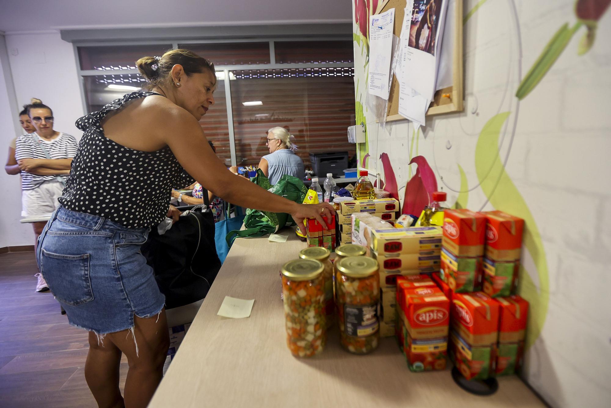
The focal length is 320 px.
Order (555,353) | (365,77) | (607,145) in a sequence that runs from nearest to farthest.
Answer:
(607,145) < (555,353) < (365,77)

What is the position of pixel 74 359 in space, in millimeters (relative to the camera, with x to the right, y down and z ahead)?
(-1517, 1025, 2096)

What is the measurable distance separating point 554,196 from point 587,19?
0.95ft

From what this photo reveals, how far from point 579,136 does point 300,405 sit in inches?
27.2

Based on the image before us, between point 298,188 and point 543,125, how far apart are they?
136 centimetres

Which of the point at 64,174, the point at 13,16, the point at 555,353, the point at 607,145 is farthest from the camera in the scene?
the point at 13,16

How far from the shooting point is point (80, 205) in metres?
1.06

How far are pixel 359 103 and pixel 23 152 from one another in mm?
3150

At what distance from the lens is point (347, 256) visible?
0.80 meters

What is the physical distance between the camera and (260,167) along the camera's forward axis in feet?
11.8

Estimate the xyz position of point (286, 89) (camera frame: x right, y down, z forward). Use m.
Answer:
(-0.29, -1.76, 4.90)

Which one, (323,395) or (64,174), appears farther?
(64,174)

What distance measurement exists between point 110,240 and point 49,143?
2798 millimetres

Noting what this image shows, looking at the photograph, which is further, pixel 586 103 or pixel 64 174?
pixel 64 174

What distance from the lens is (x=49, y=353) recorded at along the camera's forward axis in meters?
2.17

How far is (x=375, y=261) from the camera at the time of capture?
74 centimetres

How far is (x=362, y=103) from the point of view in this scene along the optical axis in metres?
2.07

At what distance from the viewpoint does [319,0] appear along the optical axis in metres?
3.81

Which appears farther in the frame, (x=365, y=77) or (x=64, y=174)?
(x=64, y=174)

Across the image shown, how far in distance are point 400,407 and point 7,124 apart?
576cm

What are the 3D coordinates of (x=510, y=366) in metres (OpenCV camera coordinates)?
(0.43, 0.34, 0.67)

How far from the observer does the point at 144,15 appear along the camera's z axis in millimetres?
3967

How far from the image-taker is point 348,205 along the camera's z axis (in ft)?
4.37
